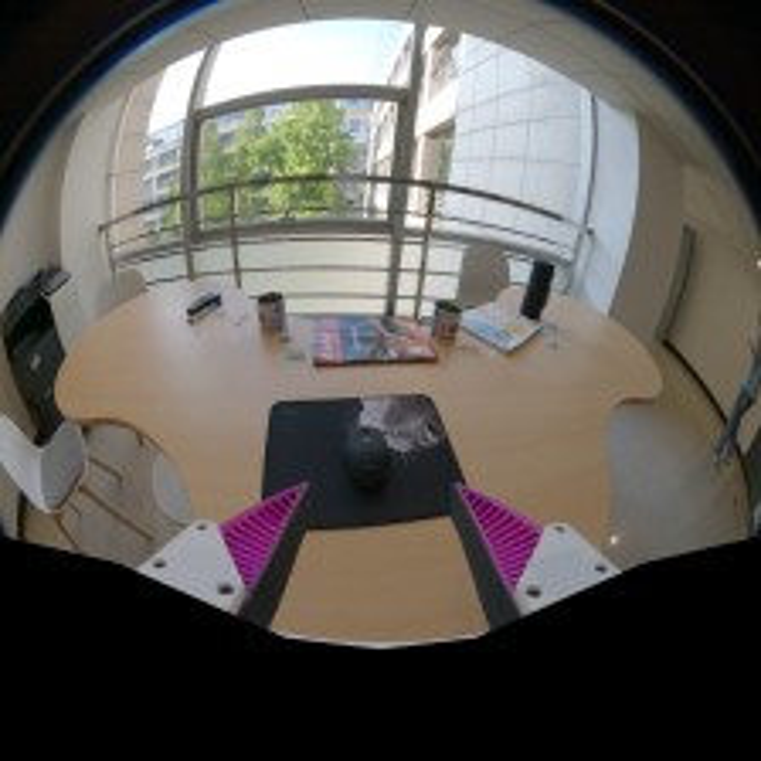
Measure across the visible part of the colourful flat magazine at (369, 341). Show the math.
True size ≈ 27.7 cm
Edge pixels: (314, 341), (429, 341)
Size in pixels = 429 - 314 = 115 px
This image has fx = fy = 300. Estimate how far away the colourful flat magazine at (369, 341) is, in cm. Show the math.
Distance from the camera = focal length · true size / size in pixels = 300 · 27.7 / 115 = 72.3 cm
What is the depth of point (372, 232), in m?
1.837
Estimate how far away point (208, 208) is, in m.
1.567
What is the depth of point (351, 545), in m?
0.334
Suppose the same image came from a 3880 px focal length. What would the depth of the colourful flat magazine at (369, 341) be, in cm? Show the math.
Distance from the camera = focal length · true size / size in pixels = 3880 · 27.7 / 115 = 934.6 cm
